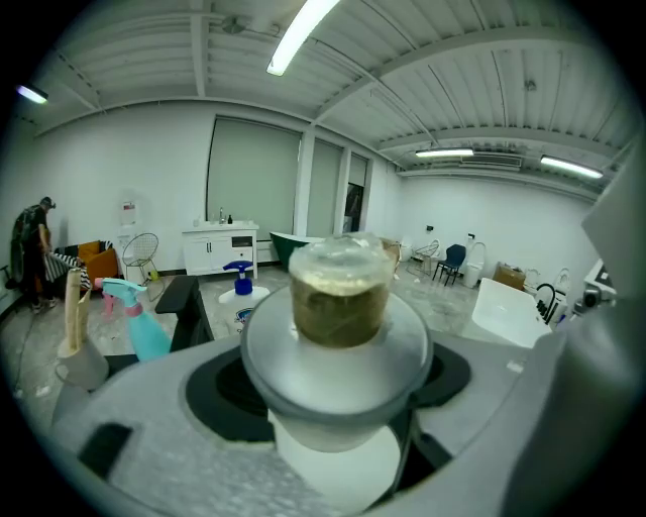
What's farther from the viewpoint: the point at (454, 230) or the point at (249, 300)?

The point at (454, 230)

how far away is the point at (437, 255) from the camera in this shot

Approximately 3.34 meters

Give an estimate of the distance between the point at (384, 167) and the point at (454, 230).

Approximately 2.52 meters

